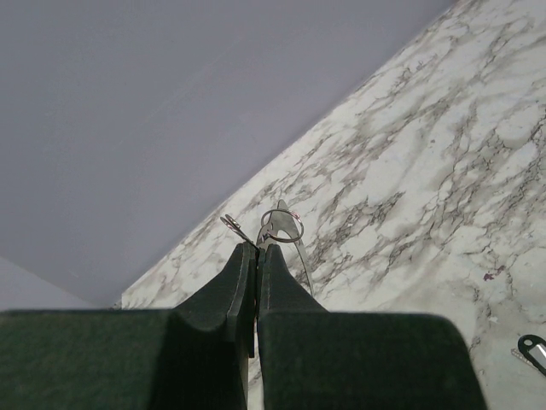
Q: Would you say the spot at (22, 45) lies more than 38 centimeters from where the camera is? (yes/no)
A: yes
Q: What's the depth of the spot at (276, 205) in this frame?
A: about 63.7 centimeters
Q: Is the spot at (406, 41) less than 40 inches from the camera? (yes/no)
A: yes
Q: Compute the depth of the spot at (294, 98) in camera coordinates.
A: about 72.4 centimeters
